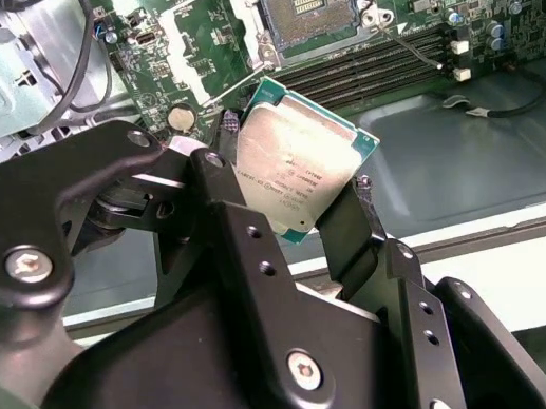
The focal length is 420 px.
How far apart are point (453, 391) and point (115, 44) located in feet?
0.944

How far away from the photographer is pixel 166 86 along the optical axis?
30.1 cm

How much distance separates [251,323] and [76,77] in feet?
0.741

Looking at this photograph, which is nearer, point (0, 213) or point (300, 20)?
point (0, 213)

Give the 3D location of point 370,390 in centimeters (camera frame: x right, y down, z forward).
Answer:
(1.7, 3.4, 7.8)

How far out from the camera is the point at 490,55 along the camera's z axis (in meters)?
0.293

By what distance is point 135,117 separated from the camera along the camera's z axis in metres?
0.330

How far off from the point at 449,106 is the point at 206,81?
17.3 centimetres

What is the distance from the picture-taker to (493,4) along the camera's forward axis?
273mm

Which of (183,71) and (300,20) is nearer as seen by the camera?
(183,71)

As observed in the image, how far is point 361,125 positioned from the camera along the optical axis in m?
0.309

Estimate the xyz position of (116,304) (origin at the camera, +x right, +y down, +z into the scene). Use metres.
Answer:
(-0.085, 0.054, 0.225)

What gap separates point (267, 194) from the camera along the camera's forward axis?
0.500 ft

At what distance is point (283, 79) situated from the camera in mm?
298

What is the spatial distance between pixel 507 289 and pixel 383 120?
14.4cm

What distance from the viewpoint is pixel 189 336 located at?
0.068 meters

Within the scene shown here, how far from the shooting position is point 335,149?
5.69 inches

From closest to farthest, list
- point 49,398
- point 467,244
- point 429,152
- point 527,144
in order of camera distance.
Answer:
point 49,398 → point 467,244 → point 527,144 → point 429,152

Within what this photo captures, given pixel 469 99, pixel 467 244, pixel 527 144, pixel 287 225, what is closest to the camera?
pixel 287 225

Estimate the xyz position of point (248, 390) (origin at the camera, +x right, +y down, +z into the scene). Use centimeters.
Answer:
(-0.4, 2.8, 6.5)

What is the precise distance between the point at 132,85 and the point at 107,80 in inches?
1.02

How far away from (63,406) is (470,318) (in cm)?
9.5

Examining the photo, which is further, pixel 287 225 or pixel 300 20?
pixel 300 20
